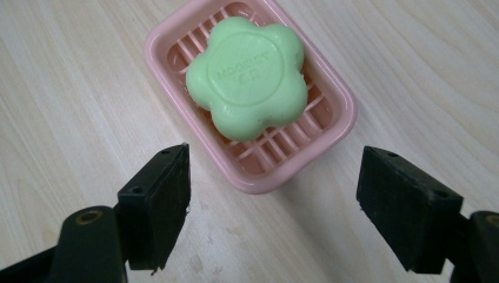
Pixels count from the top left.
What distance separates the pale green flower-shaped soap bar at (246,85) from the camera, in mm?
126 mm
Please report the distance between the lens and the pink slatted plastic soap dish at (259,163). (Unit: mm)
157 mm
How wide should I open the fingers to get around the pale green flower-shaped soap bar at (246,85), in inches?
2.5 in
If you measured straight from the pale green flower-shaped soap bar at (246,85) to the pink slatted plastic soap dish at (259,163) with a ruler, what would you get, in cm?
5.1 cm
